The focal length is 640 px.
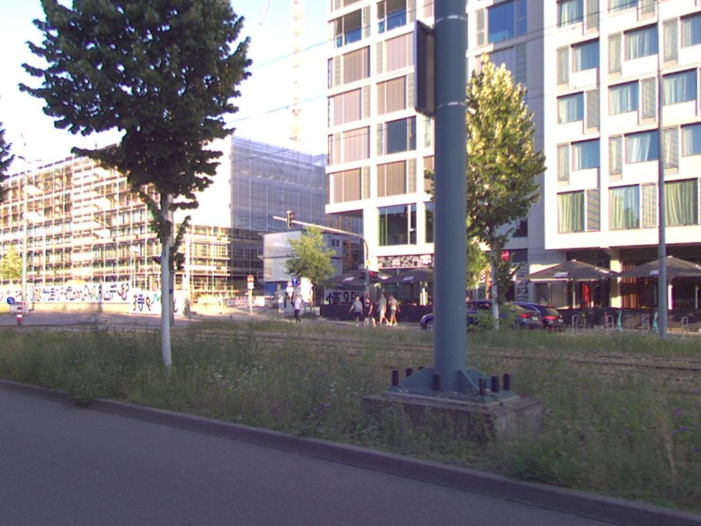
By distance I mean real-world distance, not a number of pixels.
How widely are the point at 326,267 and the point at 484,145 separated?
32.4 metres

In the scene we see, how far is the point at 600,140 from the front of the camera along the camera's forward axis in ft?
121

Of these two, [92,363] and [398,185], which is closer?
[92,363]

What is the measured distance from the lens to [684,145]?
34695mm

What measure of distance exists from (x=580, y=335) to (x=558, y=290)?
24.4 meters

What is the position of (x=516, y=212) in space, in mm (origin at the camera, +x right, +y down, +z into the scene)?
(4629, -1352, 18140)

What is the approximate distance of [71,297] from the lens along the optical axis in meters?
71.2

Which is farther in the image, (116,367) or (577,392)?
(116,367)

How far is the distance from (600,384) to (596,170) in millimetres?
32418

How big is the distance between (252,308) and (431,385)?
58131mm

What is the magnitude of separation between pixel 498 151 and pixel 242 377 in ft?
37.8

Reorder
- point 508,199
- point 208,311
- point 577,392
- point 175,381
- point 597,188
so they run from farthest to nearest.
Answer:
point 208,311, point 597,188, point 508,199, point 175,381, point 577,392

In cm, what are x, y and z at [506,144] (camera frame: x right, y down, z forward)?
(438, -324, 1829)

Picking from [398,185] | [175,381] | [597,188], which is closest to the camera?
[175,381]

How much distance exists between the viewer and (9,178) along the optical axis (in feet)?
55.3

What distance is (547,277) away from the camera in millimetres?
35548

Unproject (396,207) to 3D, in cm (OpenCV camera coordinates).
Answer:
(338, -404, 4857)

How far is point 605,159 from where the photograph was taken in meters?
36.8

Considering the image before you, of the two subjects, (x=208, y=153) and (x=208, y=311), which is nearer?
(x=208, y=153)

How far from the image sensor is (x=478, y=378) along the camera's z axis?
6195 millimetres

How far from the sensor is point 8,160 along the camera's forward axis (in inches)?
665

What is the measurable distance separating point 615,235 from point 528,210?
67.9 ft

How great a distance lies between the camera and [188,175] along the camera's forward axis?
971 centimetres
